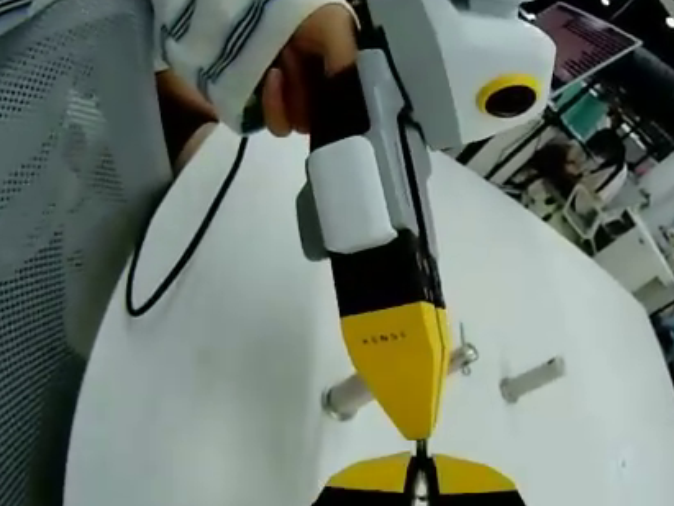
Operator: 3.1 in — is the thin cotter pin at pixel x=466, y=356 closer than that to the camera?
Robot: No.
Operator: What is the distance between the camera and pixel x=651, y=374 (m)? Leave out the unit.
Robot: 0.515
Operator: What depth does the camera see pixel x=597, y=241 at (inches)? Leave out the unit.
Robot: 112.0
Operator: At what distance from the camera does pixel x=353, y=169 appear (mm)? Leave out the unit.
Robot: 94
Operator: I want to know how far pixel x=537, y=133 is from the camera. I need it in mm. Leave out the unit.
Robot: 1590
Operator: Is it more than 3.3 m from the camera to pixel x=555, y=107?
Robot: No.
